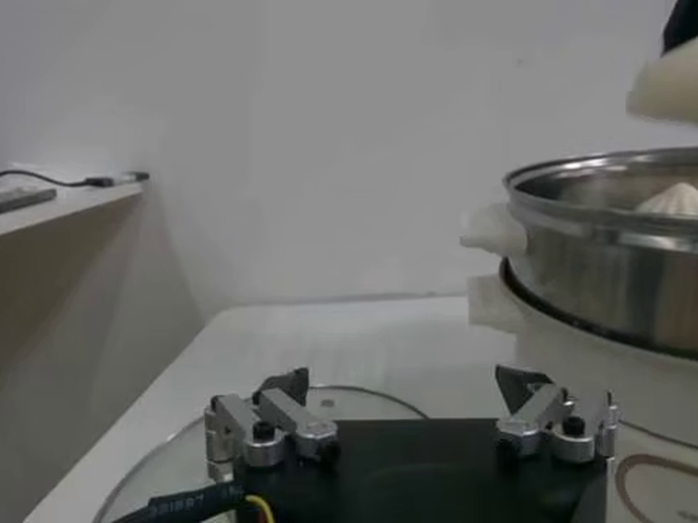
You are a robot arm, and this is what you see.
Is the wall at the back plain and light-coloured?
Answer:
Yes, it is.
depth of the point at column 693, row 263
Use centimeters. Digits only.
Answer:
20.8
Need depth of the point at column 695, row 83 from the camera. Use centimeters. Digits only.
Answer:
27.6
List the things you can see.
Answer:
Gripper, steamer, pleated bun, glass lid, white table, shelf, cables
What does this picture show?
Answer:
A robot gripper is over a white table with a glass lid on it, beside a metal steamer holding a pale pleated bun.
